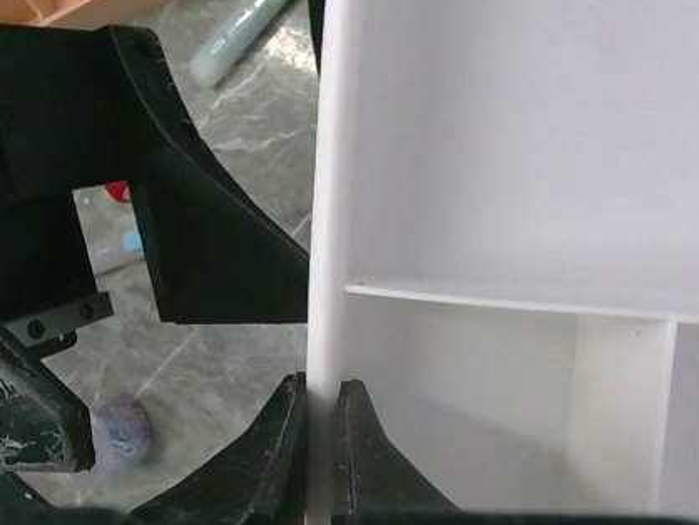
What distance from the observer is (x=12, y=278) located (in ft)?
0.67

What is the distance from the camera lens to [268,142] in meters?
0.45

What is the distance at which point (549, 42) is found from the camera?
15.9 cm

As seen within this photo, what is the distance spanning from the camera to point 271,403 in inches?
4.81

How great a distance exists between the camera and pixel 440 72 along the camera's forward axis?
0.517 feet

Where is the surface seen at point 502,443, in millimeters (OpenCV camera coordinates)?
(40, 47, 168)

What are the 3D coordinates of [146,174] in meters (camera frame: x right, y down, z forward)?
(-0.067, -0.029, 0.218)

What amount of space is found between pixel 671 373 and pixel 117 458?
1.403ft

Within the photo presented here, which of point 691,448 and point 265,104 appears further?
point 265,104

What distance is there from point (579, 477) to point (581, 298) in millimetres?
50

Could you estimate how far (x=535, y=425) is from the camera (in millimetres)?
169

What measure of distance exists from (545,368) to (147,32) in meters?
0.17

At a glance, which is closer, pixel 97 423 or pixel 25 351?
pixel 25 351

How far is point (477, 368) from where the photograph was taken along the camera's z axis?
0.542 feet

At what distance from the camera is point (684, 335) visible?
164 millimetres

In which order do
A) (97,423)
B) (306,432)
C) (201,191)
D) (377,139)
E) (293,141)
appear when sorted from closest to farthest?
1. (306,432)
2. (377,139)
3. (201,191)
4. (293,141)
5. (97,423)

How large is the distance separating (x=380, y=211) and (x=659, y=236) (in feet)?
0.23

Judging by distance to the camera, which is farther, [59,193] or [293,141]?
[293,141]

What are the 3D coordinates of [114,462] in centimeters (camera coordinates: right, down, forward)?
(-17.8, 15.1, 48.7)

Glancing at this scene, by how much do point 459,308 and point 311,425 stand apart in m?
0.06

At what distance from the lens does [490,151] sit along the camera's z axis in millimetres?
158

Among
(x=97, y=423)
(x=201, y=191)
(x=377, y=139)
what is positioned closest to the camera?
(x=377, y=139)

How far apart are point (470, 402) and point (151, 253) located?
0.400 ft
